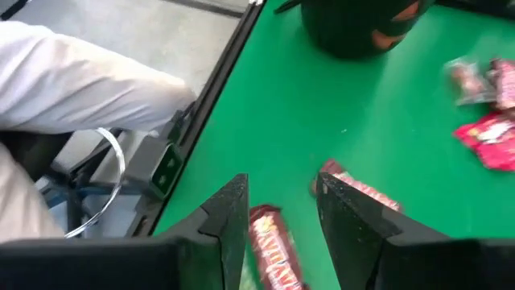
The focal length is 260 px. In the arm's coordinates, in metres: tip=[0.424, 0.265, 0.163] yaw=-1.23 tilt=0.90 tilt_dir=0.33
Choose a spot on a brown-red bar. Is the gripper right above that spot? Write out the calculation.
Brown-red bar: pixel (273, 250)
Spot straight below the gripper: (266, 247)
Gap right in the image ~ 0.007 m
Gap up in the image ~ -0.002 m
Image right, in the arm's axes = (cos(yaw), sin(yaw)) = (cos(-1.23), sin(-1.23)) = (0.334, -0.942)
Image up, in the arm's axes = (-sin(yaw), cos(yaw)) = (0.942, 0.334)
Move = gap right * image right + gap up * image up = 0.007 * (0.334, -0.942) + (-0.002) * (0.942, 0.334) = (0.000, -0.007) m
Target = tip + move = (0.424, 0.265) + (0.000, -0.007) = (0.424, 0.258) m
Distance to move = sqrt(0.000**2 + (-0.007)**2) = 0.007 m
Lined up (within 0.02 m)? 0.007 < 0.02, so yes
